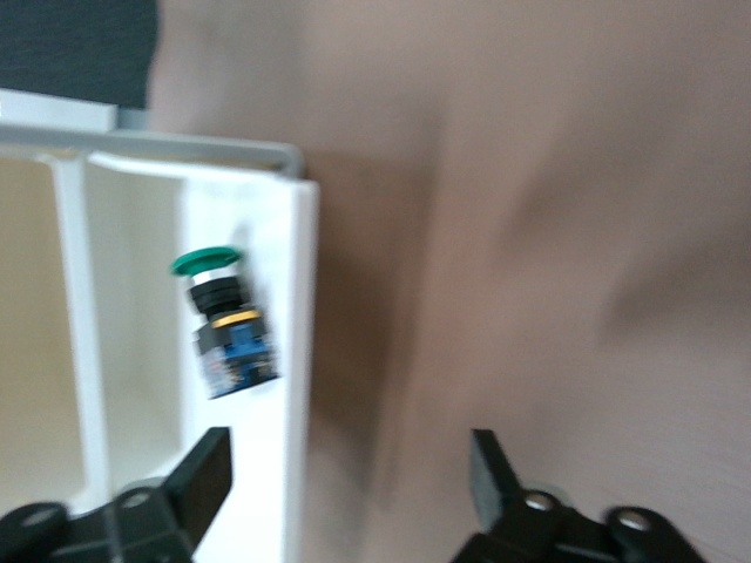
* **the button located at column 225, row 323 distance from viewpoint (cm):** 25.2
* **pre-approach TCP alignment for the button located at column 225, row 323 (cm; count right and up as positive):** [-7.5, +3.4]
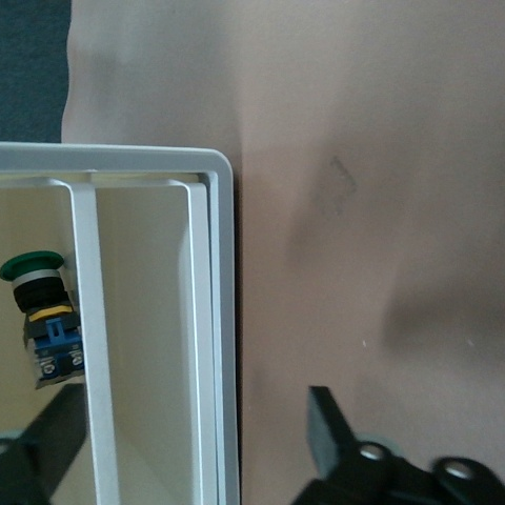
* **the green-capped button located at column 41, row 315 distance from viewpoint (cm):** 23.7
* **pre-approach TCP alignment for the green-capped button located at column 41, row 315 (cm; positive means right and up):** [-9.5, +2.2]
